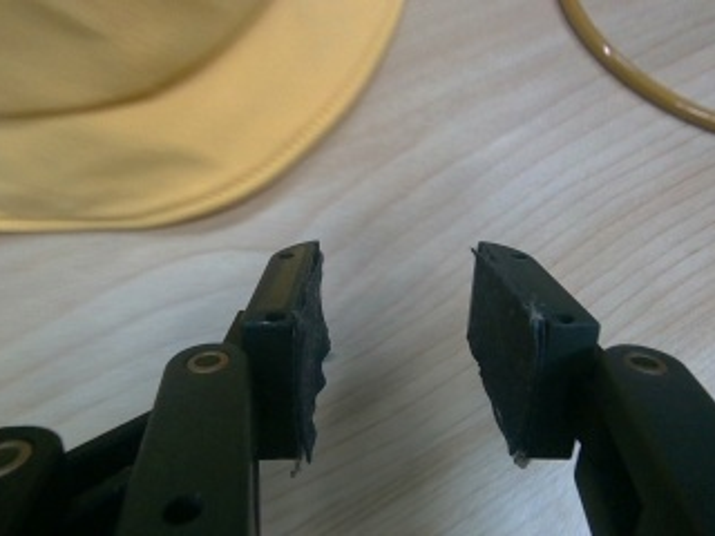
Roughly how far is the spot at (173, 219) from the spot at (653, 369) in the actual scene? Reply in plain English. Close to 133 millimeters.
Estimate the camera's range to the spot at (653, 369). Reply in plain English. Looks like 69 millimeters.
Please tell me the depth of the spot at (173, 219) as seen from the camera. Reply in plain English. Close to 151 millimeters.
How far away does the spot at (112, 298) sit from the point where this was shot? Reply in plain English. Close to 147 millimeters.
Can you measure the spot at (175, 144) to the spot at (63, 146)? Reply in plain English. Best guess: 30 millimeters.
